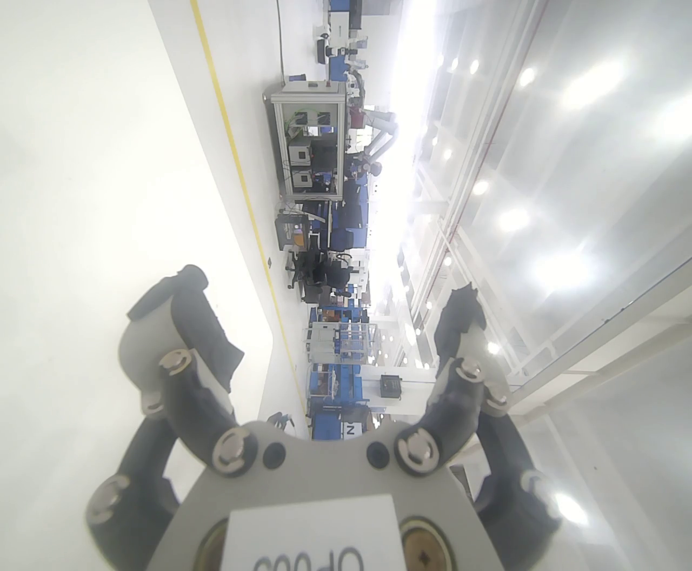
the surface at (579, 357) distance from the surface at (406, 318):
389cm
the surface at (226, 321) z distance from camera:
58cm
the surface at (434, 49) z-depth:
502cm
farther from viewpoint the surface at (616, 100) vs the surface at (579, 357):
the surface at (579, 357)
